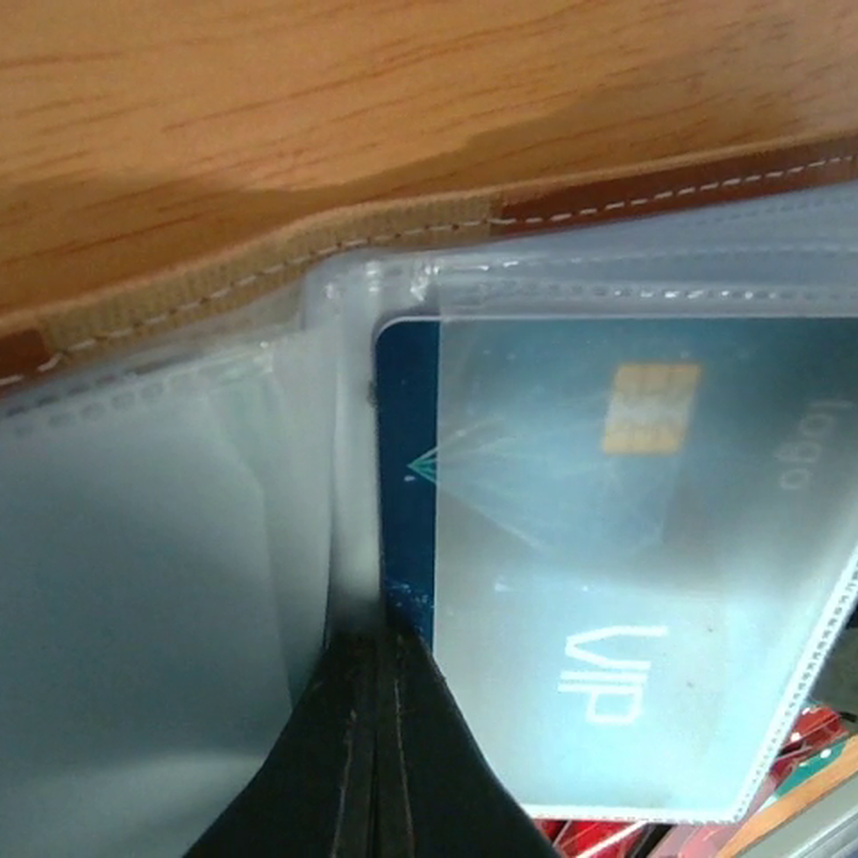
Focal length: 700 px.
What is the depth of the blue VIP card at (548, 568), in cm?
8.3
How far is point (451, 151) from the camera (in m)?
0.068
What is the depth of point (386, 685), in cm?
7.9
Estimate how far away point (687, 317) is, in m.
0.070
